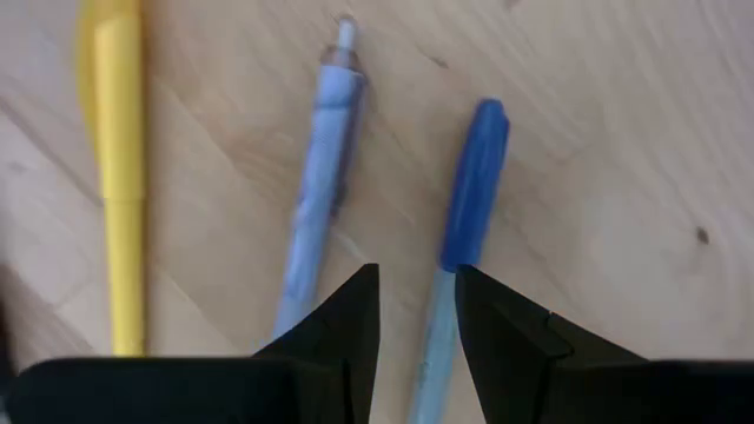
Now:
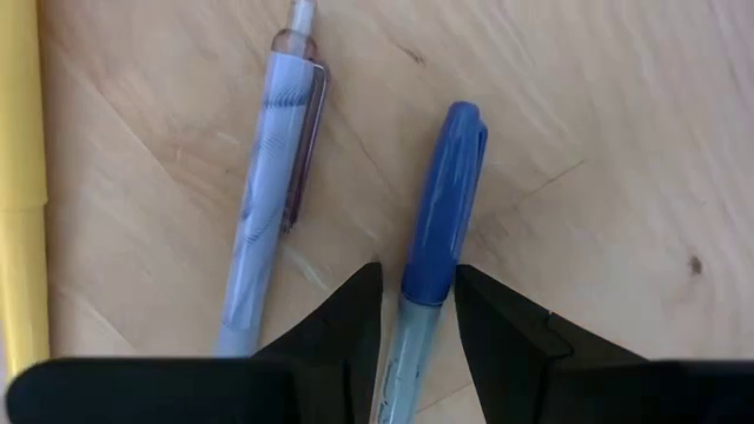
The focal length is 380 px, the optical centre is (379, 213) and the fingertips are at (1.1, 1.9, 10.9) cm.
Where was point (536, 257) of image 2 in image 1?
[552, 230]
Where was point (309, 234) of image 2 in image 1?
[352, 216]
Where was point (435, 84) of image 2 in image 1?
[457, 84]
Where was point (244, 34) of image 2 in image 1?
[297, 50]
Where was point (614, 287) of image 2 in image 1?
[625, 257]
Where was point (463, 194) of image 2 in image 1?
[490, 181]
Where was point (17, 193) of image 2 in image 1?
[121, 188]
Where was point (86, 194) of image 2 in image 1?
[172, 190]
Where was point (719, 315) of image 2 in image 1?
[727, 281]
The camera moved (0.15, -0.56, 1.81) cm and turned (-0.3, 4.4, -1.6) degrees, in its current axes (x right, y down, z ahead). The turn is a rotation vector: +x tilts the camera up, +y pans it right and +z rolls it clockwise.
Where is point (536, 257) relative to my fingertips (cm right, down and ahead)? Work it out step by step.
In image 1: (552, 230)
Lens distortion: small
Corrected for the turn = (552, 230) rotated by (0.3, -4.4, 1.6) degrees = (517, 232)
Disparity in y = 232 - 257 = -25 px
Pixels from centre = 232 - 213 = 19 px
Depth = (focal length * move down - pixels from centre * move ahead) / disparity = (380 * (-0.56) - 19 * 1.81) / (-25) = (-212.8 - 34.39) / (-25) = -247.19 / (-25) = 9.9 cm
Right of the camera = (x - centre x) * depth / focal length = (536 - 379) * 9.9 / 380 = 4.1 cm
Down from the camera = (y - centre y) * depth / focal length = (257 - 213) * 9.9 / 380 = 1.1 cm
From the fingertips = (right, down, depth) - fingertips = (4.1, 1.1, 9.9) - (1.1, 1.9, 10.9) = (3.0, -0.8, -1.0) cm
Between the fingers? maybe
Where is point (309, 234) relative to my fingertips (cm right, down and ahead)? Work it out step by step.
In image 1: (352, 216)
Lens distortion: small
Corrected for the turn = (352, 216) rotated by (0.3, -4.4, 1.6) degrees = (322, 213)
Disparity in y = 213 - 234 = -21 px
Pixels from centre = 213 - 213 = 0 px
Depth = (focal length * move down - pixels from centre * move ahead) / disparity = (380 * (-0.56) - 0 * 1.81) / (-21) = (-212.8 - 0) / (-21) = -212.8 / (-21) = 10.1 cm
Right of the camera = (x - centre x) * depth / focal length = (309 - 379) * 10.1 / 380 = -1.9 cm
Down from the camera = (y - centre y) * depth / focal length = (234 - 213) * 10.1 / 380 = 0.6 cm
From the fingertips = (right, down, depth) - fingertips = (-1.9, 0.6, 10.1) - (1.1, 1.9, 10.9) = (-3.0, -1.3, -0.8) cm
Between the fingers? maybe
